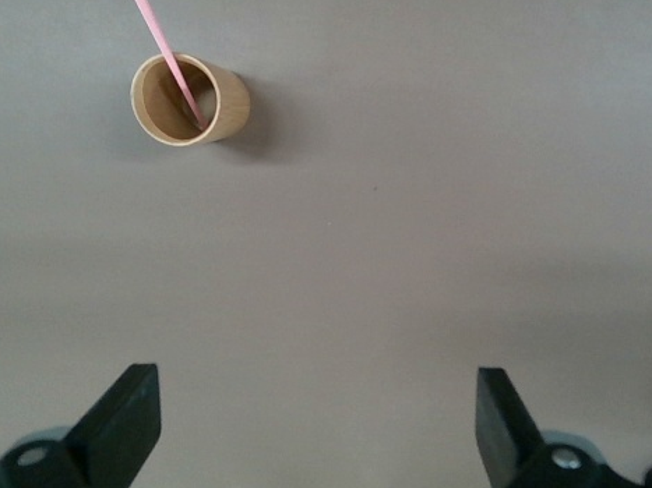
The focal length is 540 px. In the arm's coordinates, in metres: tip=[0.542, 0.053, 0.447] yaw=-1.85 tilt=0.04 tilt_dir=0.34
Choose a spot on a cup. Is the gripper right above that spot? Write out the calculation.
Cup: at (165, 117)
Spot straight below the gripper: (355, 203)
Error right in the picture ≈ -0.182 m
Error up in the picture ≈ 0.094 m
Picture right, in the arm's axes = (cos(yaw), sin(yaw)) = (cos(-1.85), sin(-1.85)) = (-0.276, -0.961)
Picture up, in the arm's axes = (-sin(yaw), cos(yaw)) = (0.961, -0.276)
Move = error right × picture right + error up × picture up = -0.182 × (-0.276, -0.961) + 0.094 × (0.961, -0.276) = (0.141, 0.149) m
Target = tip + move = (0.542, 0.053) + (0.141, 0.149) = (0.683, 0.202) m
Length of the move = √(0.141² + 0.149²) = 0.205 m
Lined up (within 0.02 m)? 0.205 ≥ 0.02, so no
